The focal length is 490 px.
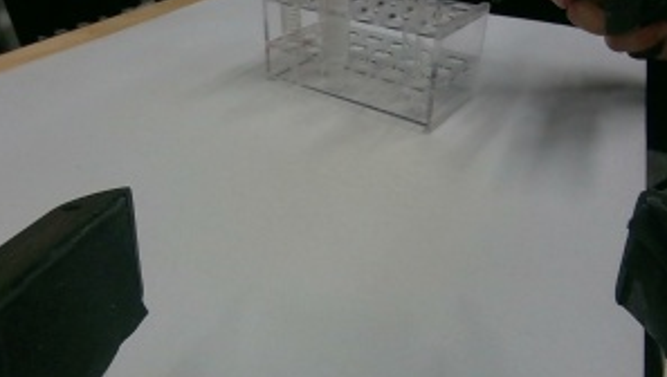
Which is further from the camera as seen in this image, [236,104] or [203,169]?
[236,104]

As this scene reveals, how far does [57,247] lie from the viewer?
2.60 inches

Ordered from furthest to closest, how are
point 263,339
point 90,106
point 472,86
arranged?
point 472,86, point 90,106, point 263,339

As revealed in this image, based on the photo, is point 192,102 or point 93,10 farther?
point 93,10

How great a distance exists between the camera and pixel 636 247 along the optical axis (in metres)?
0.085

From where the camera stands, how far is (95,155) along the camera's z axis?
316mm

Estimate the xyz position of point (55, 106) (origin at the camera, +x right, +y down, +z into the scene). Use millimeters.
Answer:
(-214, -63, 372)

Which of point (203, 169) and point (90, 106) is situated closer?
point (203, 169)

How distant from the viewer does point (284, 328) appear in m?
0.208

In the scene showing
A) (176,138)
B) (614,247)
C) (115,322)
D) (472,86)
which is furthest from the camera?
(472,86)

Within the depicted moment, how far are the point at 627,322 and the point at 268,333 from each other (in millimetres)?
156

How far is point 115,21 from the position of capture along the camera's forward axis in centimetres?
60.1

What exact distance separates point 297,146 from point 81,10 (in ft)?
8.013

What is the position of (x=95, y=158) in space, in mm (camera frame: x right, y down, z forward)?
(-154, -20, 314)

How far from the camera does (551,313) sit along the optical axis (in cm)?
21.7

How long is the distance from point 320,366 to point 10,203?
20.5cm

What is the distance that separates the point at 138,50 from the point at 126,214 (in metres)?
0.440

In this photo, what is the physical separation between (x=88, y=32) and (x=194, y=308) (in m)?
0.481

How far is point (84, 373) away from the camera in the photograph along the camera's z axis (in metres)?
0.071

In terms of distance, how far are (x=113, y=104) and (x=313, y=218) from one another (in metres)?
0.209

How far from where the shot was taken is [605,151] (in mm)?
330

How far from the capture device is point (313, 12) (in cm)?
39.3

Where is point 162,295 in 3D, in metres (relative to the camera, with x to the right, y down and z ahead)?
(-0.078, 0.049, 0.222)
